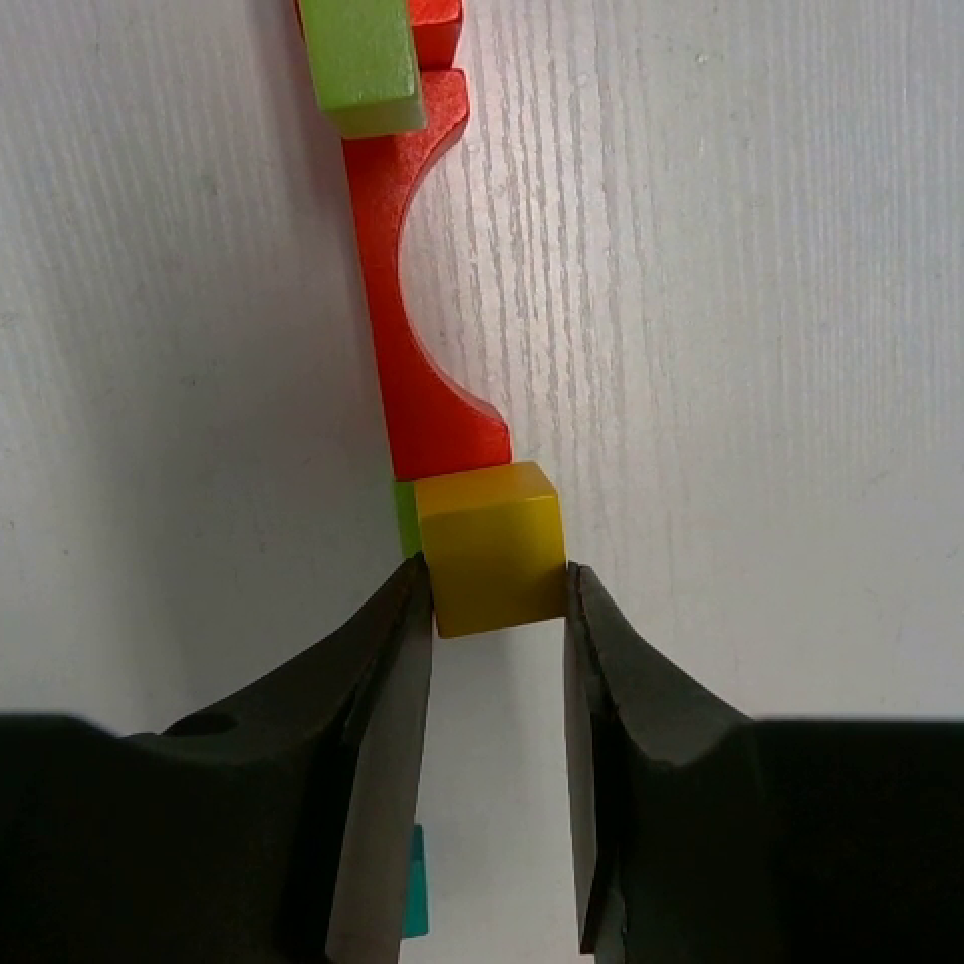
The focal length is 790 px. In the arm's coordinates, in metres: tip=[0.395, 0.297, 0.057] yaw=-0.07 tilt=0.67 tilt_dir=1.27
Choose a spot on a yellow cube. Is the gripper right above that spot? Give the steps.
Yellow cube: pixel (491, 533)
Going straight down, the gripper lands at: (501, 581)
Offset right in the picture ≈ -0.003 m
Offset up in the picture ≈ 0.012 m
Picture right, in the arm's axes = (cos(yaw), sin(yaw)) = (cos(-0.07), sin(-0.07)) = (0.998, -0.070)
Picture up, in the arm's axes = (-sin(yaw), cos(yaw)) = (0.070, 0.998)
Move = offset right × picture right + offset up × picture up = -0.003 × (0.998, -0.070) + 0.012 × (0.070, 0.998) = (-0.002, 0.012) m
Goal = tip + move = (0.395, 0.297) + (-0.002, 0.012) = (0.393, 0.309) m
Length of the move = √((-0.002)² + 0.012²) = 0.012 m
Lined up (within 0.02 m)? 0.012 < 0.02, so yes
